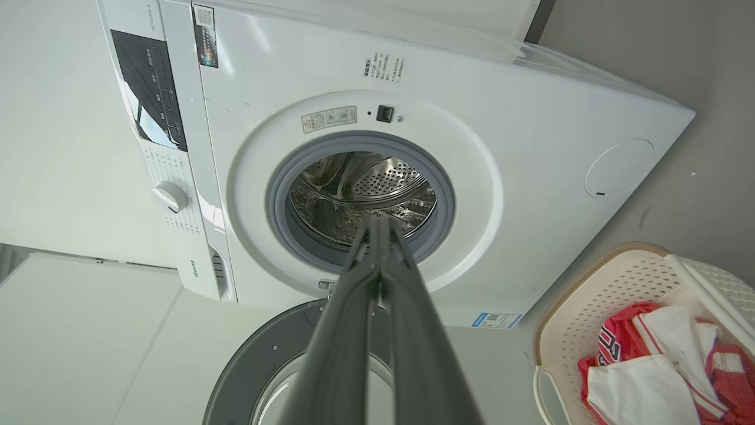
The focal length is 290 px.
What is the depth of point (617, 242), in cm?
54.1
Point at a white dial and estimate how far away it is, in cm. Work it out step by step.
Pixel: (171, 198)
Opposite edges: (158, 184), (182, 208)
Span in the image = sqrt((182 - 158)^2 + (208 - 184)^2) = 34 px
Real span ≈ 5.3 cm
Distance from the camera = focal length * real span / span in the image = 290 * 5.3 / 34 = 45.2 cm
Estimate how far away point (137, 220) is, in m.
1.32
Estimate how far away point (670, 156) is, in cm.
46.6
